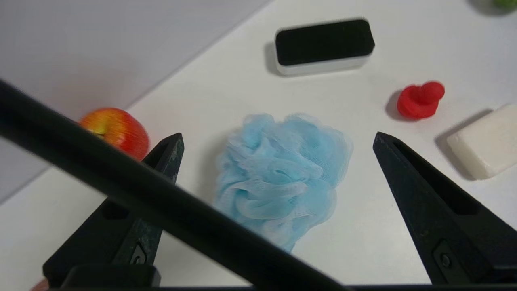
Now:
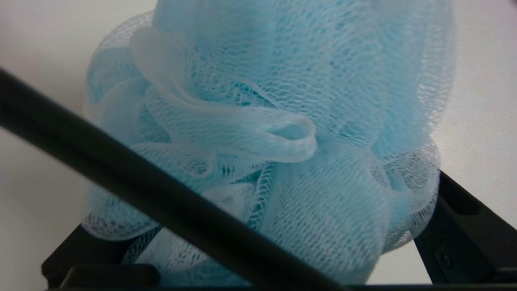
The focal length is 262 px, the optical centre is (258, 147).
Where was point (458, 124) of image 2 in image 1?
[378, 171]
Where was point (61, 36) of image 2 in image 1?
[190, 140]
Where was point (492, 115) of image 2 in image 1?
hidden
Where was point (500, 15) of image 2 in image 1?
[387, 122]
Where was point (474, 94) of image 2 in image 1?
hidden
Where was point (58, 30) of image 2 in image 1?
[189, 138]
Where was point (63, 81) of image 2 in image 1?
[189, 159]
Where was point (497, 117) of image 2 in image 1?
hidden
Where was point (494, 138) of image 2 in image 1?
hidden
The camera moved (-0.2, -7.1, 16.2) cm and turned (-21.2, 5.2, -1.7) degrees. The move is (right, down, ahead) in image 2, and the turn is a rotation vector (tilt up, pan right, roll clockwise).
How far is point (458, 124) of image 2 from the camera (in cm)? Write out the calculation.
In image 1: (378, 171)
Lens distortion: small
Without the rotation = (378, 171) rotated by (21.2, -5.2, 1.7) degrees = (354, 76)
Shift in x = 354 - 458 = -104 px
Pixels from centre = 354 - 258 = 96 px
Depth = (focal length · move right - pixels from centre · move ahead) / shift = (262 · (-0.2) - 96 · 16.2) / (-104) = (-52.4 - 1555.2) / (-104) = -1607.6 / (-104) = 15.5 cm
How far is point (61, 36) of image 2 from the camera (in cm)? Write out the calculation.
In image 1: (190, 140)
Lens distortion: small
Without the rotation = (190, 140) rotated by (21.2, -5.2, 1.7) degrees = (158, 33)
Shift in x = 158 - 61 = 97 px
Pixels from centre = 158 - 258 = -100 px
Depth = (focal length · move right - pixels from centre · move ahead) / shift = (262 · (-0.2) - (-100) · 16.2) / 97 = (-52.4 - (-1620)) / 97 = 1567.6 / 97 = 16.2 cm
